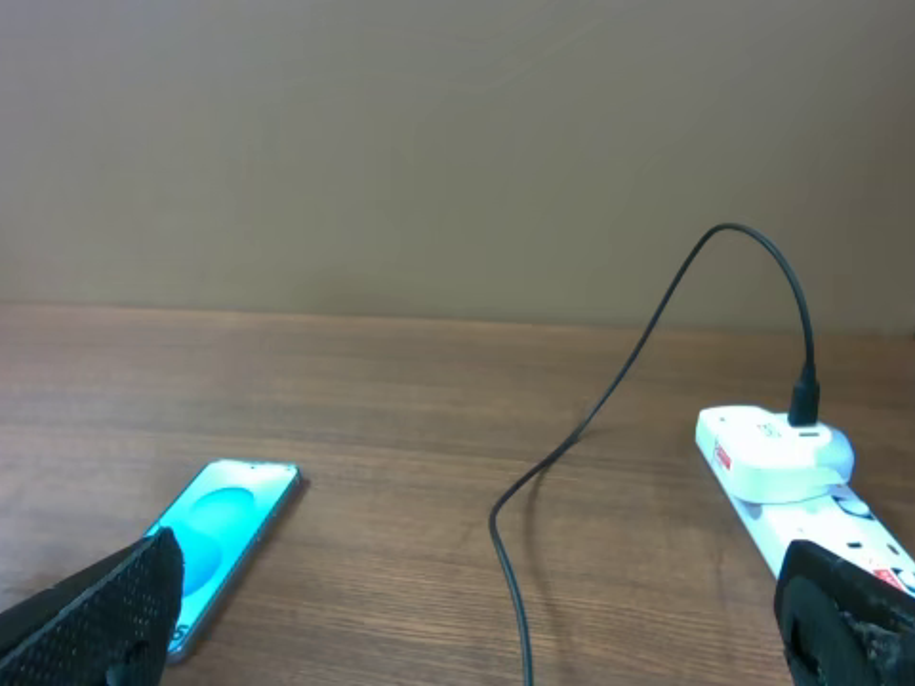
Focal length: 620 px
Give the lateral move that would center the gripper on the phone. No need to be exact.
left 16 cm
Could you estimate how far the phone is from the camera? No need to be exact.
37 cm
